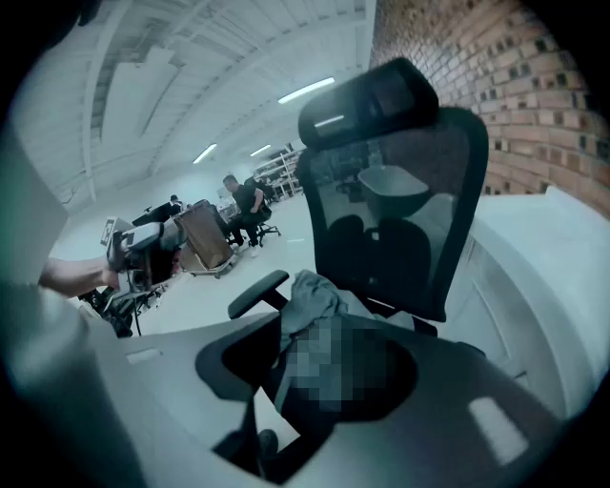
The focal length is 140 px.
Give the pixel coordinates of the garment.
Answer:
(310, 299)

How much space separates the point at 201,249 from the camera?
1971 mm

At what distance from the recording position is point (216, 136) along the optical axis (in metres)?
2.992

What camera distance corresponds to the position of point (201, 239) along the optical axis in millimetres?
1909

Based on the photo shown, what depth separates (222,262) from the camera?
6.955 ft

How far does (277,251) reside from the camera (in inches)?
84.50

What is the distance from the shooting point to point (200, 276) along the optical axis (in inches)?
102.48

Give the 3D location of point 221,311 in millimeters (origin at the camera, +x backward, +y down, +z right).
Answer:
(-1588, 862, -1108)

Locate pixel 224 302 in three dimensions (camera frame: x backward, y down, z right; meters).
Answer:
(-1.707, 0.792, -1.128)

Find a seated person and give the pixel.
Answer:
[242, 206]

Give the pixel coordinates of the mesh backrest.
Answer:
(401,210)

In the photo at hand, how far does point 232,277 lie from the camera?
2.091 meters

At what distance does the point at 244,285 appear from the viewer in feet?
5.996
